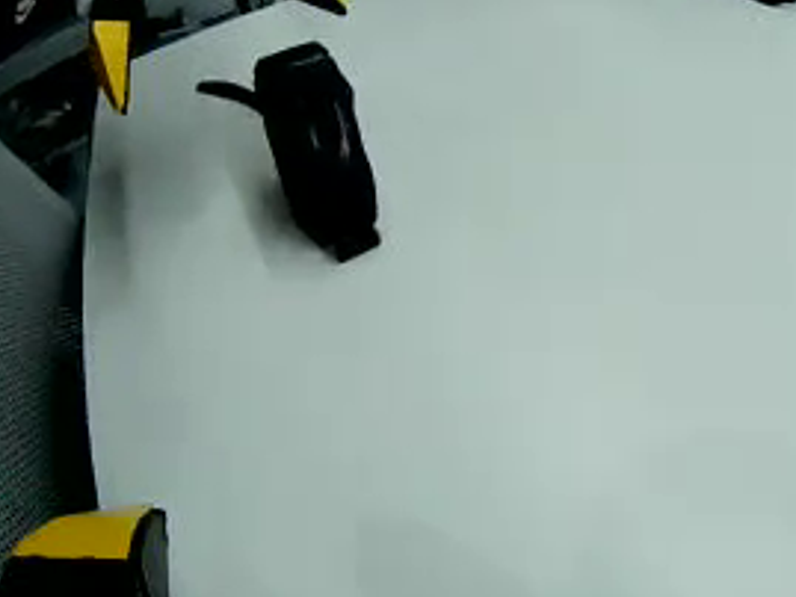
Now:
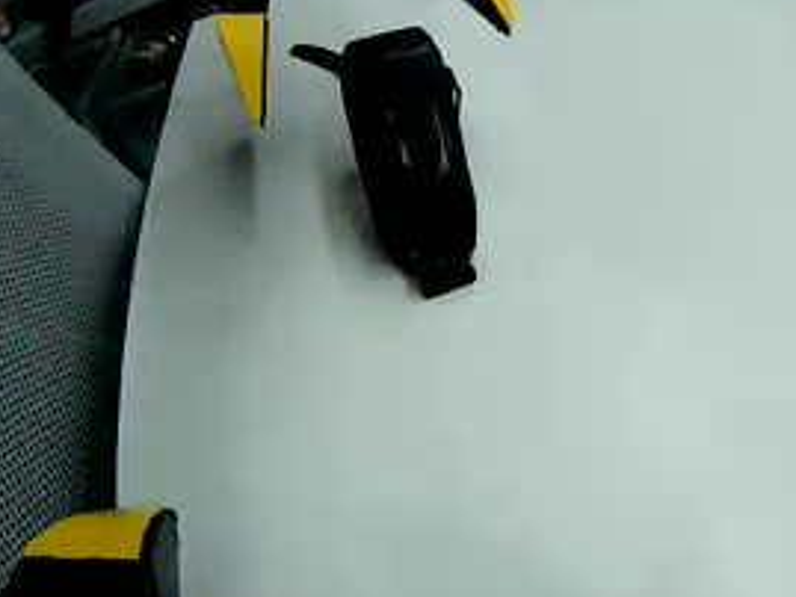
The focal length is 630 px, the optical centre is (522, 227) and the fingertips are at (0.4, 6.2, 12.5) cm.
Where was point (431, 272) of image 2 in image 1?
[341, 242]
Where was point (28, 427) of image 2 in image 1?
out of view
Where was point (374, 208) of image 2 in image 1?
[289, 195]
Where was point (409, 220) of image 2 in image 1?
[319, 201]
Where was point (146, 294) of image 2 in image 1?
[98, 305]
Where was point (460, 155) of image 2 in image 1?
[357, 140]
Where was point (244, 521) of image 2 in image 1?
[200, 516]
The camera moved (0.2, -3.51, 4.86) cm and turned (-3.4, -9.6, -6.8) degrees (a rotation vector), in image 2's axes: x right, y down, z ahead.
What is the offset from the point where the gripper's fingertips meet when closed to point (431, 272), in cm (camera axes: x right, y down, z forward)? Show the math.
In image 1: (341, 242)
Lens distortion: small
Without the rotation = (341, 242) rotated by (3.4, 9.6, 6.8) degrees = (452, 190)
Shift in y = 190 - 272 = -82 px
Pixels from centre = 190 - 227 = -37 px
Depth = (focal length · move down - pixels from centre · move ahead) / shift = (630 · (-3.51) - (-37) · 4.86) / (-82) = (-2211.3 - (-179.82)) / (-82) = -2031.48 / (-82) = 24.8 cm
Right of the camera = (x - centre x) · depth / focal length = (431 - 522) · 24.8 / 630 = -3.6 cm
Down from the camera = (y - centre y) · depth / focal length = (272 - 227) · 24.8 / 630 = 1.8 cm
From the fingertips = (right, down, depth) - fingertips = (-3.6, 1.8, 24.8) - (0.4, 6.2, 12.5) = (-4.0, -4.4, 12.3) cm
Between the fingers? no
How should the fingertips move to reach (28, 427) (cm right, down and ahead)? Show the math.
In image 1: out of view, so can't triangulate
Estimated depth ≈ 19.8 cm
Right of the camera ≈ -21.2 cm
Down from the camera ≈ 8.6 cm
From the fingertips = (right, down, depth) - fingertips = (-21.2, 8.6, 19.8) - (0.4, 6.2, 12.5) = (-21.6, 2.4, 7.3) cm
Between the fingers? no
